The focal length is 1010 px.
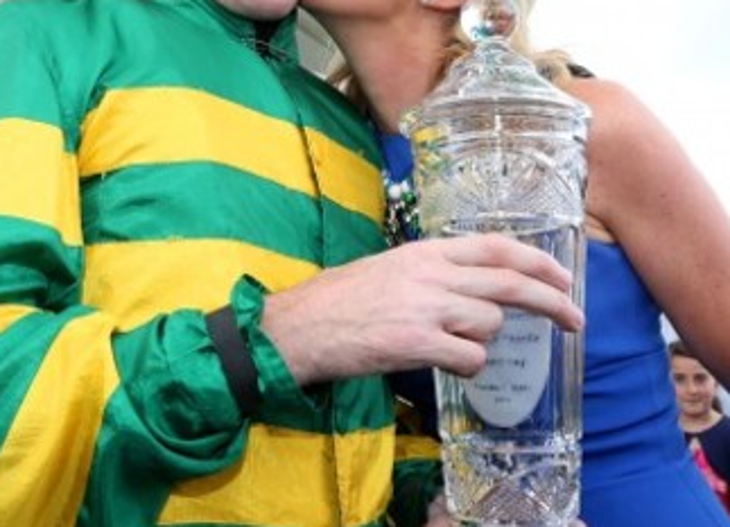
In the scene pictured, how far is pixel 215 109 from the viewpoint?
4.09ft

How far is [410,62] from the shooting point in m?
1.69

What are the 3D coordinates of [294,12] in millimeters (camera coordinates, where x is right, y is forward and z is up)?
(-112, 1586, 399)

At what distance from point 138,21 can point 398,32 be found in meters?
0.53

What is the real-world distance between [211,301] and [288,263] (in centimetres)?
15

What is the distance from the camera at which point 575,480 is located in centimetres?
121

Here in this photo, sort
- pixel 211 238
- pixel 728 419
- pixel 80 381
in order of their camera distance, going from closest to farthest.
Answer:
1. pixel 80 381
2. pixel 211 238
3. pixel 728 419

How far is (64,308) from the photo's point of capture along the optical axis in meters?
1.09

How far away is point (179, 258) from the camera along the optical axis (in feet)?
3.72

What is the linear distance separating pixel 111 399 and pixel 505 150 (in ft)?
1.72

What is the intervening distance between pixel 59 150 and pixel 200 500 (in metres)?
0.41

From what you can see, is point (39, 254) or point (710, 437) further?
point (710, 437)

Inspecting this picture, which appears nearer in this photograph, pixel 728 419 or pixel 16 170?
pixel 16 170

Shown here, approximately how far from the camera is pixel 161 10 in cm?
136

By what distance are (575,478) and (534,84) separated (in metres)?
0.46

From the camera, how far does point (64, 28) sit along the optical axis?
121 cm

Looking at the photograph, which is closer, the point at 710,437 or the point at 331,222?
the point at 331,222

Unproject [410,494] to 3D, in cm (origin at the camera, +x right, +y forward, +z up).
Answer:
(6, 146, -32)

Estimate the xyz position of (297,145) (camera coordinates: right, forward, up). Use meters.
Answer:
(-0.09, 1.34, 0.16)

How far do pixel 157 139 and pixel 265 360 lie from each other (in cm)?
37

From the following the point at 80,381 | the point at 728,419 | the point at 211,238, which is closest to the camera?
the point at 80,381

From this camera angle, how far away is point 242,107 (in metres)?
1.29

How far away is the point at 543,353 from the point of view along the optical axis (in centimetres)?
105
